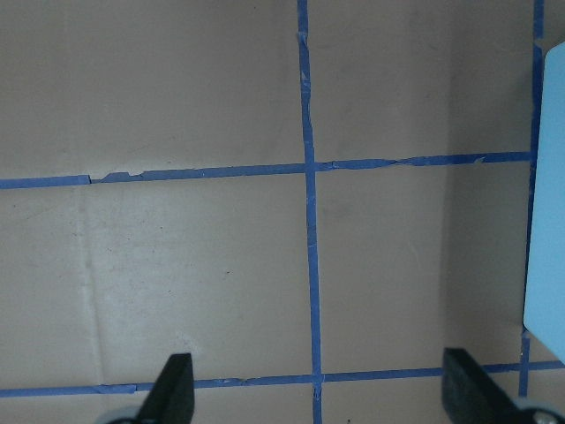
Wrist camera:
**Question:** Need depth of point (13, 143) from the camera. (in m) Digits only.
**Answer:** 0.425

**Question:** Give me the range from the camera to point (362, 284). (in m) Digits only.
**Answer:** 0.452

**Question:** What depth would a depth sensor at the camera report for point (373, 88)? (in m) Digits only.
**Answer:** 0.420

